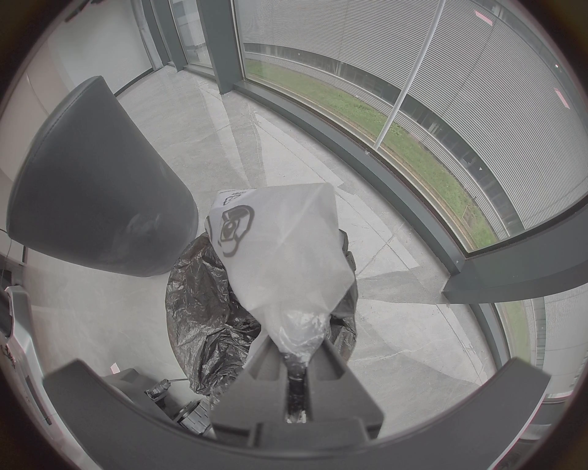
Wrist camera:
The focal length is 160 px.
Of point 156,258 and point 312,158, nearest the camera position is point 156,258.
Measured point to point, point 326,136 and point 258,133 are 11 in apart.
The range from the camera to point 342,138 is 20 in.
The depth of point 199,150 is 22 in.
The distance between the lens and point 326,136 is 20 in.
